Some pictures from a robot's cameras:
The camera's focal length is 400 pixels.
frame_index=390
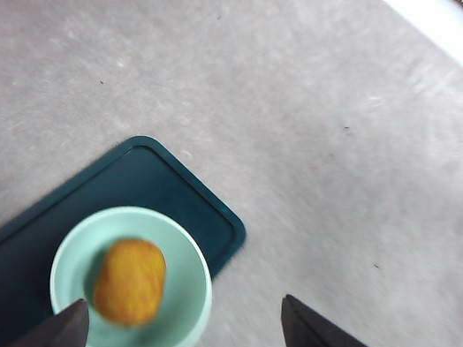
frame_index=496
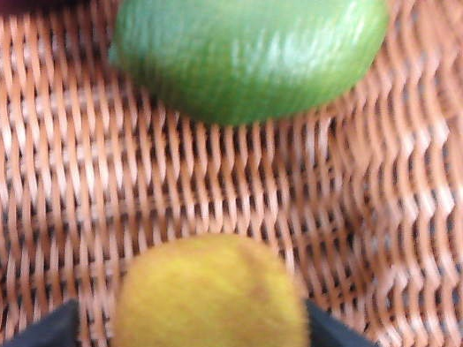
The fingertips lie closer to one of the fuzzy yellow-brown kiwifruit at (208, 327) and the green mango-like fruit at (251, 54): the fuzzy yellow-brown kiwifruit.
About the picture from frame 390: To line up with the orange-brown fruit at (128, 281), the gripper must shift left.
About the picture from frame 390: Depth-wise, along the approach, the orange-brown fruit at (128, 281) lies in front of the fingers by 165 millimetres.
